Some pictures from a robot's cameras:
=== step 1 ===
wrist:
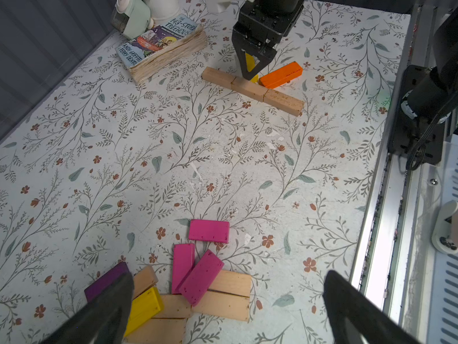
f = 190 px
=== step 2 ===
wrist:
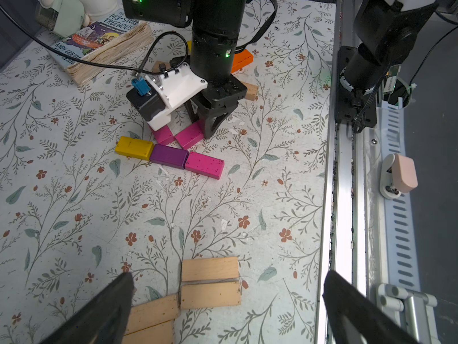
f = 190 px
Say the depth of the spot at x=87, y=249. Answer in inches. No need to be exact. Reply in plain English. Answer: I'd say 11 in.
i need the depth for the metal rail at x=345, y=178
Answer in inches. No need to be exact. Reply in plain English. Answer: It's about 13 in away.
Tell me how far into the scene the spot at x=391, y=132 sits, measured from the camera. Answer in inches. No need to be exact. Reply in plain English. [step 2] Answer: It's about 14 in away.
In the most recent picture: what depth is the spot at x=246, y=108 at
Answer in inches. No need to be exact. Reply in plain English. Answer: Maybe 15 in.
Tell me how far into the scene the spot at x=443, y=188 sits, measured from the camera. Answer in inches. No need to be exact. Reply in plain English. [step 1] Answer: I'd say 12 in.
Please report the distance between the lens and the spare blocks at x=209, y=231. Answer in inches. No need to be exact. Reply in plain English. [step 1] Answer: It's 11 in away.
